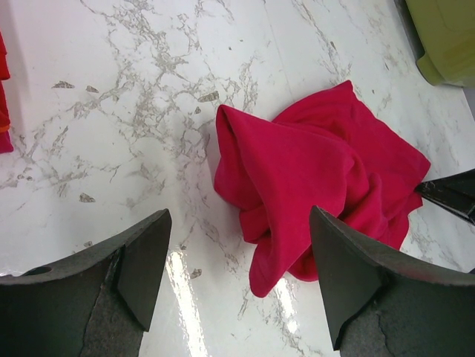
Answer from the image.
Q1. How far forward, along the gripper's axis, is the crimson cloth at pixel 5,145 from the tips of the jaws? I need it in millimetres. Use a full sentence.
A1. To be level with the crimson cloth at pixel 5,145, the gripper must still advance 59 millimetres.

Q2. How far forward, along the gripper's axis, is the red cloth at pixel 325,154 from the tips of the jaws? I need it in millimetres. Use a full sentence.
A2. To be level with the red cloth at pixel 325,154, the gripper must still advance 88 millimetres.

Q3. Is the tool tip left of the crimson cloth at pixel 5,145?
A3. no

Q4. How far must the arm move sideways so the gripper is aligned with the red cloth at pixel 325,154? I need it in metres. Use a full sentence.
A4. Measured left/right from the fingertips, the red cloth at pixel 325,154 sits 0.071 metres to the right.

